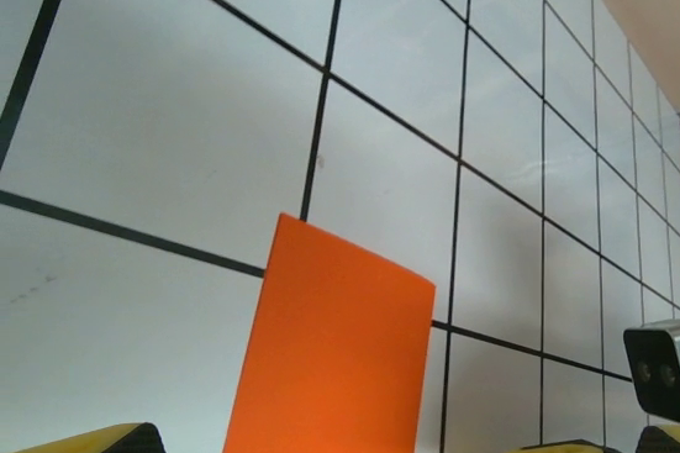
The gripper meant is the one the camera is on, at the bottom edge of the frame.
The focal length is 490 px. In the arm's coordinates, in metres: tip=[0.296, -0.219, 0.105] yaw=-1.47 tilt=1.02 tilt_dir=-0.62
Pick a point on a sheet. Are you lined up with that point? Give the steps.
Sheet: at (335, 365)
Where the gripper would land if it went straight down: (183, 420)
Error right in the picture ≈ 0.061 m
Error up in the picture ≈ 0.020 m
Picture right, in the arm's axes = (cos(yaw), sin(yaw)) = (cos(-1.47), sin(-1.47)) = (0.101, -0.995)
Picture up, in the arm's axes = (-sin(yaw), cos(yaw)) = (0.995, 0.101)
Move = error right × picture right + error up × picture up = 0.061 × (0.101, -0.995) + 0.020 × (0.995, 0.101) = (0.026, -0.059) m
New position = tip + move = (0.296, -0.219) + (0.026, -0.059) = (0.322, -0.278) m
Length of the move = √(0.026² + (-0.059)²) = 0.064 m
Lined up (within 0.02 m)? 0.064 ≥ 0.02, so no
